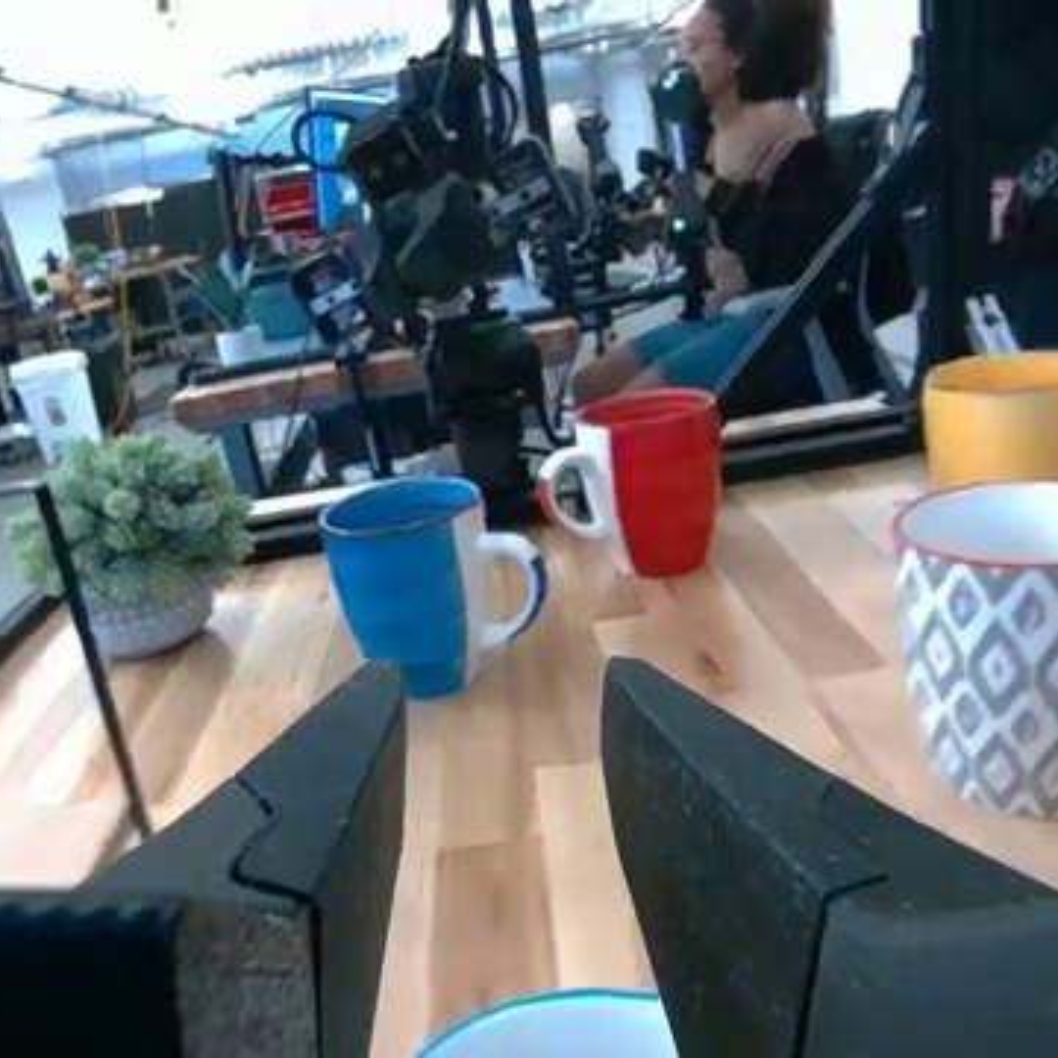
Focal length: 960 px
<question>Is the breadth of the blue mug smaller than 7 cm? (yes/no)</question>
<answer>no</answer>
<question>Which is closer: the blue mug, the small green potted plant at (151, 509)? Tell me briefly.</question>
<answer>The blue mug.</answer>
<question>In the actual world, the blue mug at (412, 553) is how far from the small green potted plant at (151, 509)? Answer in centimeters. Round it. Tell me briefly.</question>
<answer>Around 21 cm.</answer>
